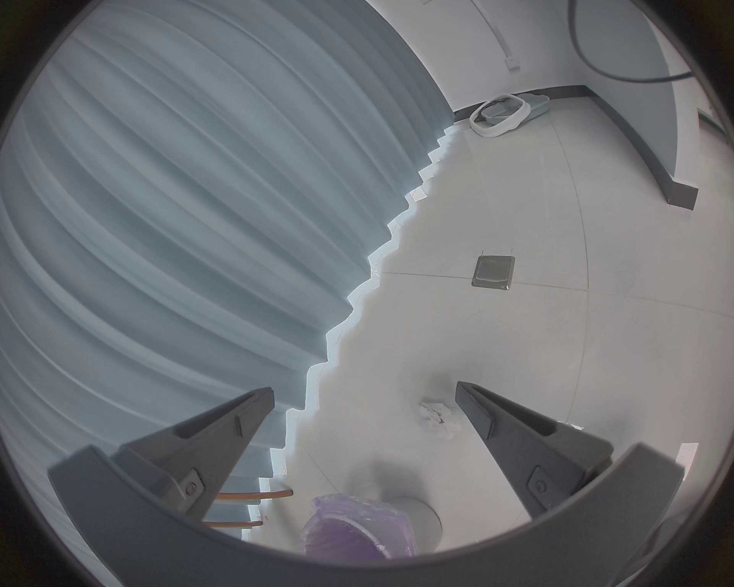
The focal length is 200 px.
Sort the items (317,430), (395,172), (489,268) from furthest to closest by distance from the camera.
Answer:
(395,172) > (317,430) > (489,268)

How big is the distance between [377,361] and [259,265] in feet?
1.59

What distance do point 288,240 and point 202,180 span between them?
317 mm

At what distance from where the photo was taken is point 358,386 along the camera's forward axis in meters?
0.63

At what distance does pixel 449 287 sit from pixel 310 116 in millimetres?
745

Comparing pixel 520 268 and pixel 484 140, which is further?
pixel 484 140

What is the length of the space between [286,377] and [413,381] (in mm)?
478

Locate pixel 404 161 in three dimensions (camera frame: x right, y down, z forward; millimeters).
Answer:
(174, -605, 791)

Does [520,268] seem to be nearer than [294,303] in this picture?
Yes

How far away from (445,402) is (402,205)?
83.4 centimetres

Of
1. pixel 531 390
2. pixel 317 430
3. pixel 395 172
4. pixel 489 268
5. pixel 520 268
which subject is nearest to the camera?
pixel 531 390

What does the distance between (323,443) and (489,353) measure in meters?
0.61

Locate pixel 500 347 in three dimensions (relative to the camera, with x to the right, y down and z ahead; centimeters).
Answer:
(33.0, 13.3, 42.1)

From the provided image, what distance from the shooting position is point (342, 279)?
2.521 ft

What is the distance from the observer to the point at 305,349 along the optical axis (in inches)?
26.78

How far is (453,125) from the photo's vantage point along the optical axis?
1.13 metres

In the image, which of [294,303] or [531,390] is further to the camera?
[294,303]

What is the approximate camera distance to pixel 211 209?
41.5cm

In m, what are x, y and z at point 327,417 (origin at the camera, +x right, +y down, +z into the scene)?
(-0.140, 0.445, 0.638)

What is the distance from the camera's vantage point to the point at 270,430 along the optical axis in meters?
0.63

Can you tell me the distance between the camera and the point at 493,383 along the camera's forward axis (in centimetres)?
39.3

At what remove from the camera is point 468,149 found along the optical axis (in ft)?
2.89

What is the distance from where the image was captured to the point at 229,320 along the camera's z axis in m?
0.51
